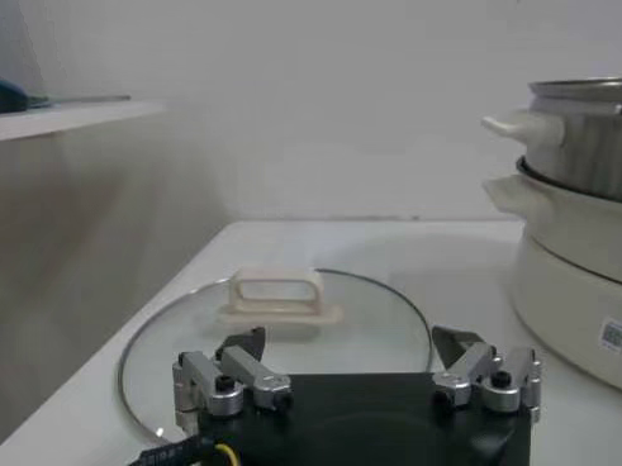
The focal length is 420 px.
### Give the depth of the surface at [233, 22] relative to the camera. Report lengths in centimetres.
approx. 63.3 centimetres

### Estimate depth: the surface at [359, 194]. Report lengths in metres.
approx. 0.695 metres

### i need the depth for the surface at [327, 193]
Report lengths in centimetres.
approx. 70.2 centimetres

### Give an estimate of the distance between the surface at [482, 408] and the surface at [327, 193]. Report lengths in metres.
approx. 0.573 metres

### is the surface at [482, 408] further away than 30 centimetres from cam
no

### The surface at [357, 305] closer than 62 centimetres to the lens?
yes

